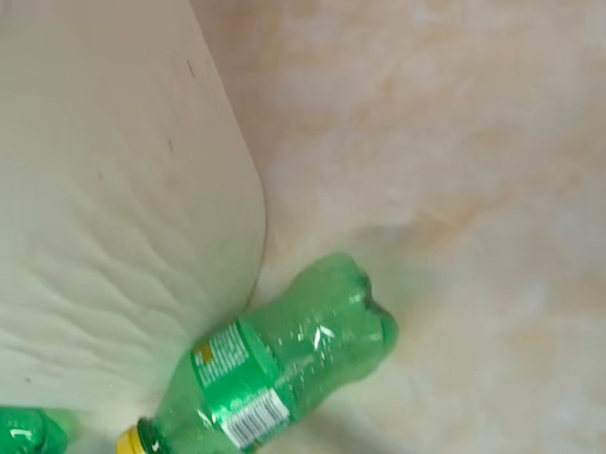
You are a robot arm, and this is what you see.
Input: Could you estimate how much farther point (280, 24) is from the camera than point (350, 219), in millimetres?
Output: ~68 millimetres
Input: Which of point (526, 30) and point (22, 298) is the camera farther from?
Output: point (526, 30)
Input: Point (591, 369) vs point (466, 7): is the first one farther from the camera? (yes/no)
Output: no
Input: Tell me how far it is between point (466, 7) and point (350, 219). Report lengths in millimetres.
Output: ~161 millimetres
Input: how far point (526, 30) from point (22, 298)
Report lengths in millimetres.
Output: ~336 millimetres
Input: Point (172, 394) to point (280, 24), how far, in millimetres?
Output: ~268 millimetres
Input: What's the distance to point (172, 394) from the camera position, in millimetres?
Output: ~276 millimetres
